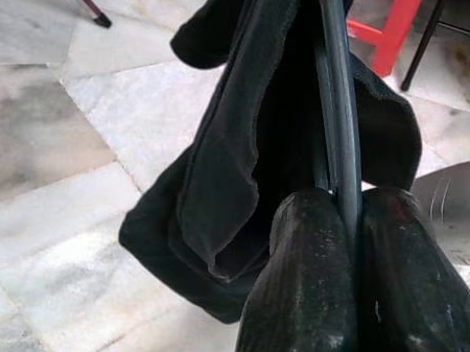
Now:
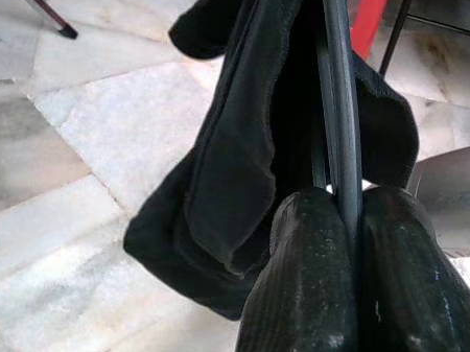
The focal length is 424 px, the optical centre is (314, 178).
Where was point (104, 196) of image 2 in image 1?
[128, 184]
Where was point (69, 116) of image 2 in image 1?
[98, 103]
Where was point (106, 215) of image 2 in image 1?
[128, 202]
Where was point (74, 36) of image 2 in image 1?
[108, 25]
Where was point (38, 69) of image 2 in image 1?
[71, 56]
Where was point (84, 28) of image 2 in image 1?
[118, 18]
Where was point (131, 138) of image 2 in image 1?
[156, 128]
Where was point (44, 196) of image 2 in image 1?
[70, 180]
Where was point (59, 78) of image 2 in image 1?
[91, 66]
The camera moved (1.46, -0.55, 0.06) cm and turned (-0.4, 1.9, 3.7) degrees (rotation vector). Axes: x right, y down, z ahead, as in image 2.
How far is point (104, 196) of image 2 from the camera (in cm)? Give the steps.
Match in image 1: (128, 184)
Lens distortion: small
With the camera's turn undone = (128, 184) rotated by (0.4, -1.9, -3.7) degrees = (112, 194)
Parallax in x = 112 - 104 = 8 px, too small to triangulate
Depth ≈ 86.2 cm
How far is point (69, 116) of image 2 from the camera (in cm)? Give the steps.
Match in image 1: (98, 103)
Lens distortion: small
With the camera's turn undone = (98, 103) rotated by (0.4, -1.9, -3.7) degrees = (75, 113)
Parallax in x = 75 - 69 = 6 px, too small to triangulate
Depth ≈ 91.4 cm
